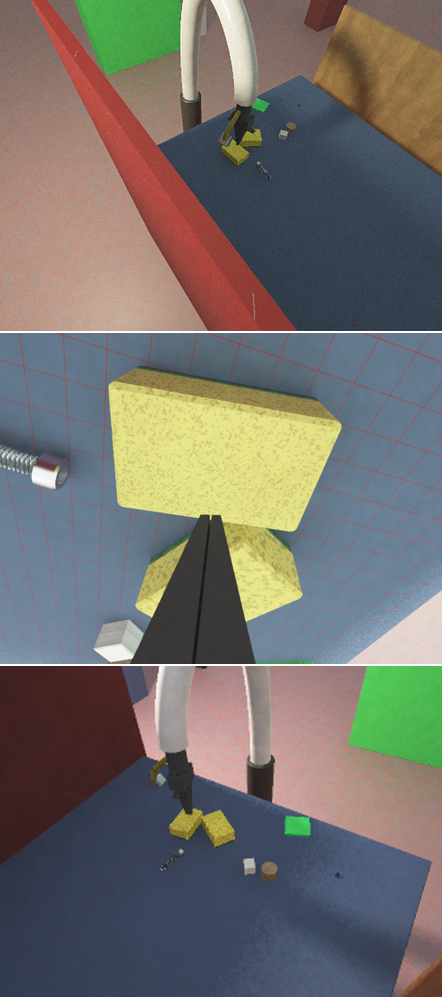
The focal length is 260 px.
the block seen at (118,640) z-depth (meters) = 0.228
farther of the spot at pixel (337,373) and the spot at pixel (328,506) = spot at pixel (328,506)
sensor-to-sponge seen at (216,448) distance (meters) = 0.103
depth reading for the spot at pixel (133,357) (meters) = 0.118
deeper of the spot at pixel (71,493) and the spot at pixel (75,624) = spot at pixel (75,624)
